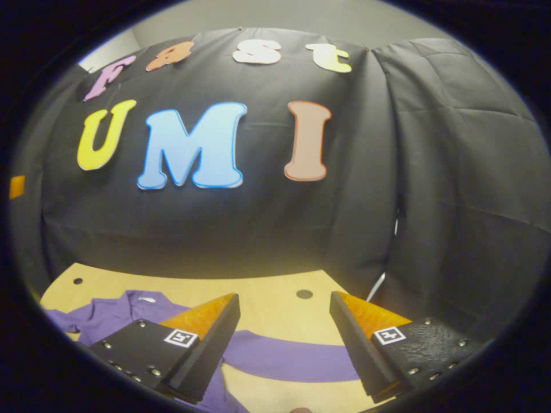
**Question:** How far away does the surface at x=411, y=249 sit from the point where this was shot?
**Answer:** 54.7 centimetres

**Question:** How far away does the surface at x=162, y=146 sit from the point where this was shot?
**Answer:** 48.2 centimetres

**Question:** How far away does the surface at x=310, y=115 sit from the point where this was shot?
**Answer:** 58.5 centimetres

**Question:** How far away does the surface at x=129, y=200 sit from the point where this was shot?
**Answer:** 48.3 centimetres

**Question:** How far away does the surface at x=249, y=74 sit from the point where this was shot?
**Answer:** 51.3 centimetres

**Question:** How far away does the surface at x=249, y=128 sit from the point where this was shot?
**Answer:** 54.6 centimetres

